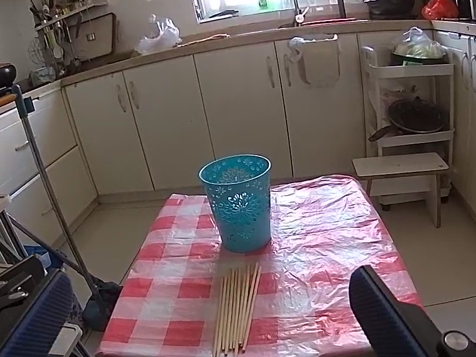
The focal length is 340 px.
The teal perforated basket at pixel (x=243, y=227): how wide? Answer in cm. My estimate is 11.1cm.
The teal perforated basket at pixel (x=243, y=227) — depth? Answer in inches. Depth: 24.5in.
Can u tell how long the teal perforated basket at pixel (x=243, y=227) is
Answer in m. Best guess, 0.192m.
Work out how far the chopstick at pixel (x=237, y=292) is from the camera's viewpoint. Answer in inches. 21.8in or so.
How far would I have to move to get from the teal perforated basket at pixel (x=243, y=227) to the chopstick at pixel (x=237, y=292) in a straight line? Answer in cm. Looks like 12.5cm.
